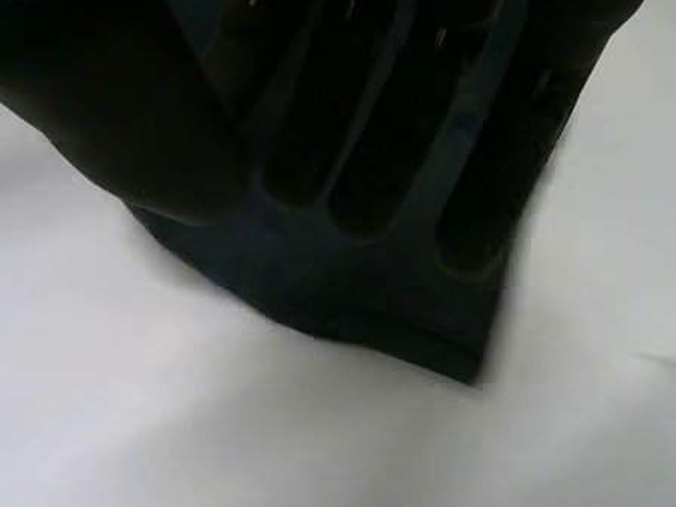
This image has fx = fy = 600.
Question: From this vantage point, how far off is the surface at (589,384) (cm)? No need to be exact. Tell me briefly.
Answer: Measured from the camera, the surface at (589,384) is 26 centimetres away.

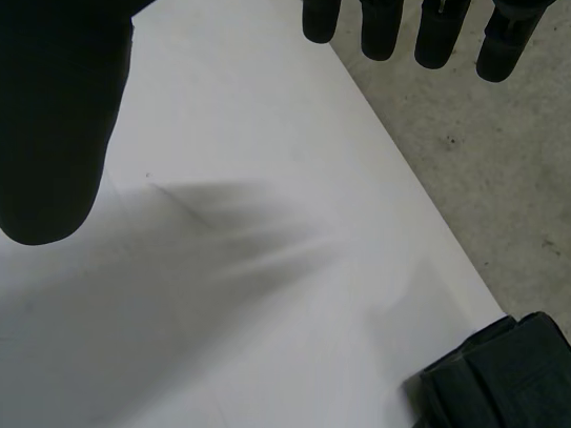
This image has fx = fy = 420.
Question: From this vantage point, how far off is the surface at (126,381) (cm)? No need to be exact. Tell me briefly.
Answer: Measured from the camera, the surface at (126,381) is 17 centimetres away.

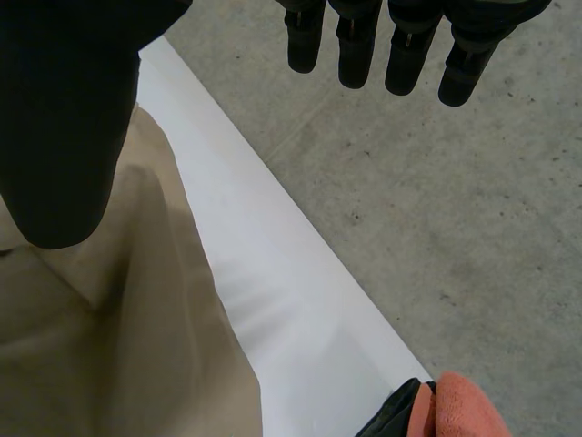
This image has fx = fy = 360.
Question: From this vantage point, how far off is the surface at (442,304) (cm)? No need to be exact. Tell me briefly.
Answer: Measured from the camera, the surface at (442,304) is 61 centimetres away.

